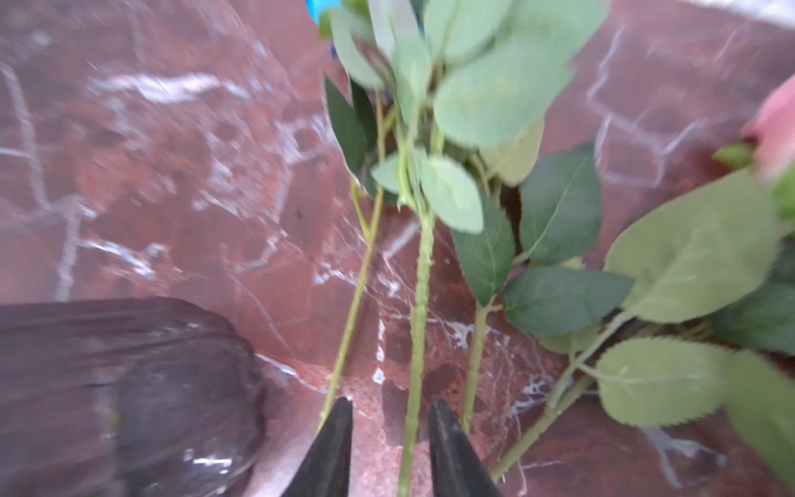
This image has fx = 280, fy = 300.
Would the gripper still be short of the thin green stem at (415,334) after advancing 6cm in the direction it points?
no
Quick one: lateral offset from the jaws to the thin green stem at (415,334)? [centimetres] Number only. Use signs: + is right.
1.4
